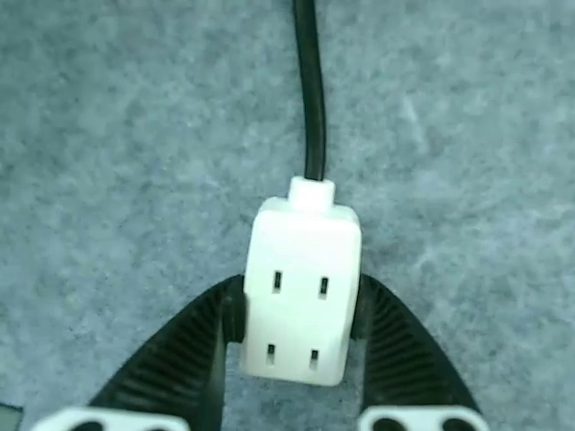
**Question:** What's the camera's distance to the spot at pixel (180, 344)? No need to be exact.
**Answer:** About 94 millimeters

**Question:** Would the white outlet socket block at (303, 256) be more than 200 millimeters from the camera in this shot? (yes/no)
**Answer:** No

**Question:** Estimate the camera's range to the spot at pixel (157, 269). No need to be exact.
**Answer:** About 134 millimeters

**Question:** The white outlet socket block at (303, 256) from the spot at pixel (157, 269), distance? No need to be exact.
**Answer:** About 54 millimeters

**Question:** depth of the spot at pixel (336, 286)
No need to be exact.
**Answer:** About 108 millimeters

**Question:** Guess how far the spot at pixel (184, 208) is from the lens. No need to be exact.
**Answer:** About 126 millimeters

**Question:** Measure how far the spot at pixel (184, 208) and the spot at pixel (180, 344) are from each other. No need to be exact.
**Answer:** About 45 millimeters

